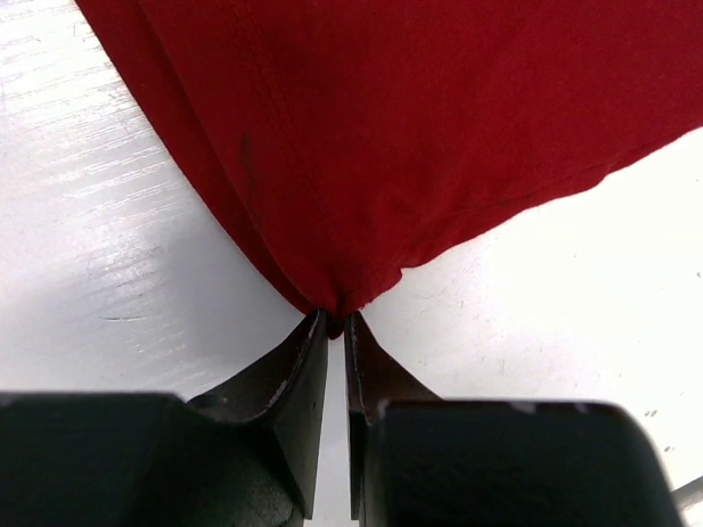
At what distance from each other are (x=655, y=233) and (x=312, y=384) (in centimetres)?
17.9

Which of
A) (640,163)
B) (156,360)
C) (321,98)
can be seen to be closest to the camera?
(321,98)

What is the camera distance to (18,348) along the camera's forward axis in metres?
0.131

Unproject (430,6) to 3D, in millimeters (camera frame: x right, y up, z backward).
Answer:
(22, 71, -122)

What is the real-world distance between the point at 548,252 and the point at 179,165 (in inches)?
5.49

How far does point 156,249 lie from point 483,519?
12.5 cm

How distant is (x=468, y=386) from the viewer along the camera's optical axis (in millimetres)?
192

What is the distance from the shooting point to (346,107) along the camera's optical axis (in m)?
0.127

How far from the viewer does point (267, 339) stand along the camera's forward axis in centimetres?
15.4

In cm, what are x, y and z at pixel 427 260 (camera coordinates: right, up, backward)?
(2.7, 0.1, -15.9)

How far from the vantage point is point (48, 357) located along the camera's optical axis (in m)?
0.135

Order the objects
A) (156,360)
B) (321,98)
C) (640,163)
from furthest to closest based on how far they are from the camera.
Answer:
(640,163) → (156,360) → (321,98)

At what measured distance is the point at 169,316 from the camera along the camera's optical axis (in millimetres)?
141

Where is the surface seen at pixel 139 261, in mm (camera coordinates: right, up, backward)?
(-63, 1, -132)

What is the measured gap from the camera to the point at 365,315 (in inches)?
6.40

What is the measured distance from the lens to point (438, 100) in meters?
0.134

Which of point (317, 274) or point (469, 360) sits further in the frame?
point (469, 360)

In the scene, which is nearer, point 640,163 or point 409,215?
point 409,215

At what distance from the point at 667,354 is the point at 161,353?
23.9cm

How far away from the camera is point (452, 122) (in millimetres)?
137

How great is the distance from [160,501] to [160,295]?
0.118 metres

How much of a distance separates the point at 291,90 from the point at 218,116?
2.1cm

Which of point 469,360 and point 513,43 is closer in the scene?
point 513,43
